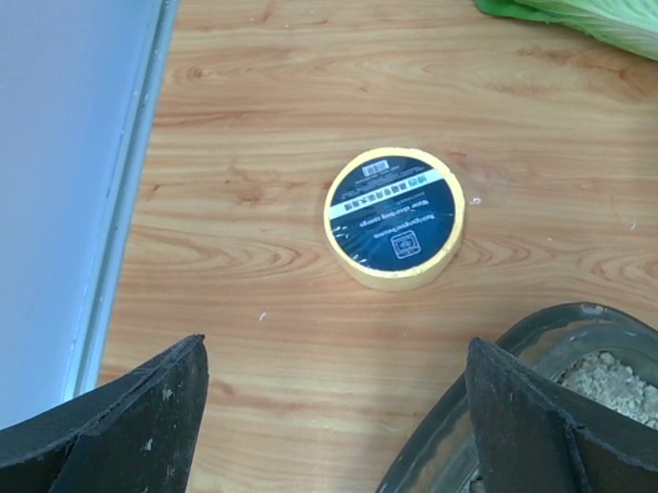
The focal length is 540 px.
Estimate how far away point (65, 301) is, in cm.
48.2
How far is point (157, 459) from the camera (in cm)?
10.6
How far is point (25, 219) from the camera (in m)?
0.43
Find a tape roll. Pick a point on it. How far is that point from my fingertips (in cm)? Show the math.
Where the fingertips would meet: pixel (335, 348), depth: about 14.9 cm
Tape roll: pixel (395, 215), depth: about 40.4 cm
Ahead = object depth - fingertip depth = 40.4 - 14.9 = 25.5 cm
Right of the fingertips: about 4.2 cm
Down from the fingertips: about -7.0 cm
Distance = sqrt(ahead^2 + right^2 + down^2) = sqrt(25.5^2 + 4.2^2 + (-7.0)^2) = 26.8 cm
